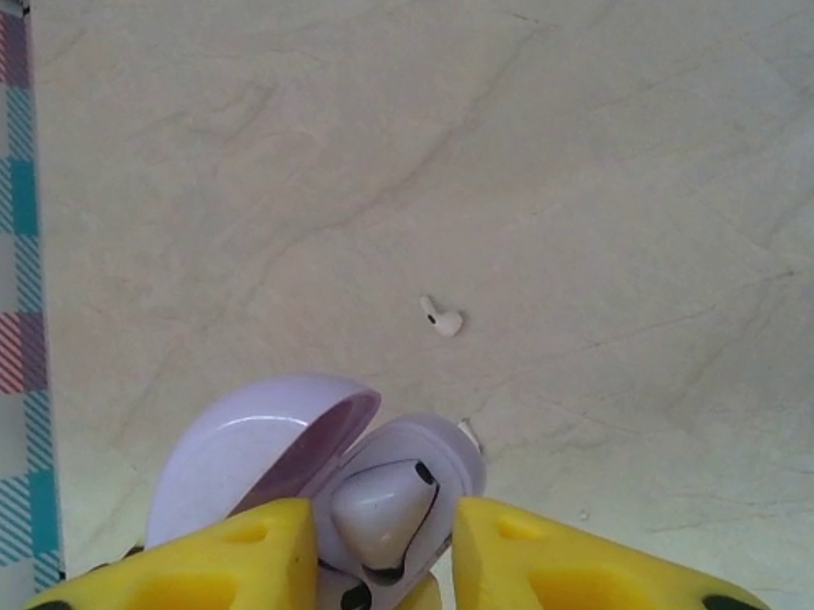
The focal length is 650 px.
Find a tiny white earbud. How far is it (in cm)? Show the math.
Location: (441, 321)
Edges: (423, 309), (461, 328)
Apparent span = √((461 - 423)² + (328 - 309)²) = 42 px
Physical span ≈ 2.6 cm
Depth = focal length × physical span / apparent span = 650 × 2.6 / 42 = 40.2 cm
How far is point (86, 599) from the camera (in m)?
0.064
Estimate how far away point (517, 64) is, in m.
0.375
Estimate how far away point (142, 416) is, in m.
0.560
